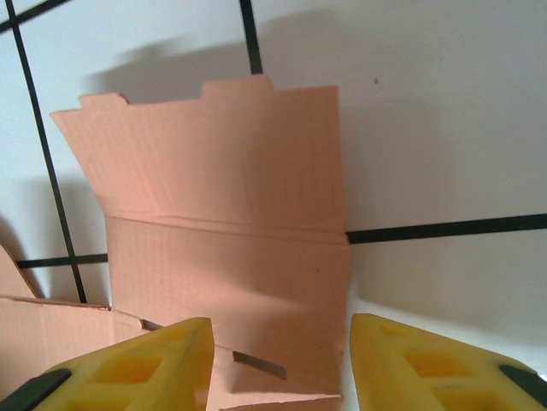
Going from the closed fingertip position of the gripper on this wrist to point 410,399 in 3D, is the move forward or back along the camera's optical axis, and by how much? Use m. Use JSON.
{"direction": "back", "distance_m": 0.038}

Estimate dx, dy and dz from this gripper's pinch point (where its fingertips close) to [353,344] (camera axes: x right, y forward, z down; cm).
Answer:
(1.9, -0.3, 0.2)

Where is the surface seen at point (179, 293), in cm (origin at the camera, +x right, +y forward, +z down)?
(-3.5, 12.5, 3.1)

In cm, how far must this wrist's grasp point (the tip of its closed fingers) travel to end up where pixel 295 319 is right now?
1.1

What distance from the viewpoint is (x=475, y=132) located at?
86 millimetres

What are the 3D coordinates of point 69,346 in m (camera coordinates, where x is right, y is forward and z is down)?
(-0.096, 0.158, 0.065)

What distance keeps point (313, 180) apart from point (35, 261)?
0.466 feet

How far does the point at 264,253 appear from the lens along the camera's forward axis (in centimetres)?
10.4

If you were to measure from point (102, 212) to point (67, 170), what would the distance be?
24 millimetres

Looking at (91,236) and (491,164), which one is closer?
(491,164)

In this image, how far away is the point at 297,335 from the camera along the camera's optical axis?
0.340ft

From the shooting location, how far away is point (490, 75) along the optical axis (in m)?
0.08

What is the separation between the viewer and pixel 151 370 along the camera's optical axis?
0.07m

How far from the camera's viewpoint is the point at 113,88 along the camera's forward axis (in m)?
0.12

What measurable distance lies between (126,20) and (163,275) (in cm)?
9.2

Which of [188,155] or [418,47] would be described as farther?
[188,155]

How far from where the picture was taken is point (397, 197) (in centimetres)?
9.6

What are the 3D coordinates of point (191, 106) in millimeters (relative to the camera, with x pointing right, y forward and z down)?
(-26, 105, -32)

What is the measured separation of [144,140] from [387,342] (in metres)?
0.10

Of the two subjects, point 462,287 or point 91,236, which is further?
point 91,236

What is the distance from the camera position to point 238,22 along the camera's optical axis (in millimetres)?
103

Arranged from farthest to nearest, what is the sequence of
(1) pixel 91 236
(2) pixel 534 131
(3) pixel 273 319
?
1. (1) pixel 91 236
2. (3) pixel 273 319
3. (2) pixel 534 131

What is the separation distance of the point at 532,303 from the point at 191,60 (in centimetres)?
12.3

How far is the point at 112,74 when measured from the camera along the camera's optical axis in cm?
12.3

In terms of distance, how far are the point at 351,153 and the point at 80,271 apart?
125mm

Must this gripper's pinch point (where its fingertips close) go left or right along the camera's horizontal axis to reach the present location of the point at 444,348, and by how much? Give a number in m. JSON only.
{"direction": "right", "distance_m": 0.034}

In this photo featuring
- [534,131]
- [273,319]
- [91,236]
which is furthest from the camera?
[91,236]
